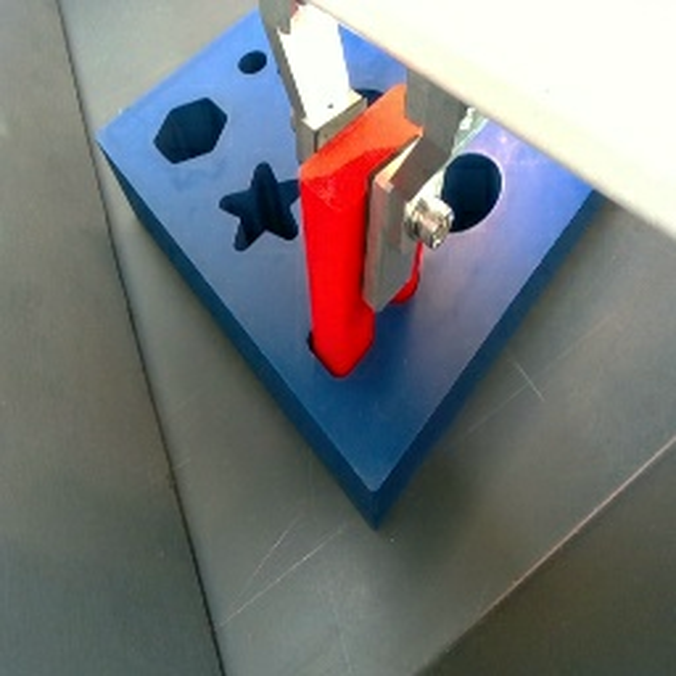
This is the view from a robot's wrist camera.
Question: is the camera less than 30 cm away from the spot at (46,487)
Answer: Yes.

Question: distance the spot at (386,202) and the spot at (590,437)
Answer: 15.1 cm.

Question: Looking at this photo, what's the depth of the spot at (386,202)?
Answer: 11.2 cm.

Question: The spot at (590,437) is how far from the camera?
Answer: 19.6 cm.

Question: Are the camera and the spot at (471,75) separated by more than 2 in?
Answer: Yes.

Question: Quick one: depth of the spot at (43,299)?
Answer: 20.8 cm.

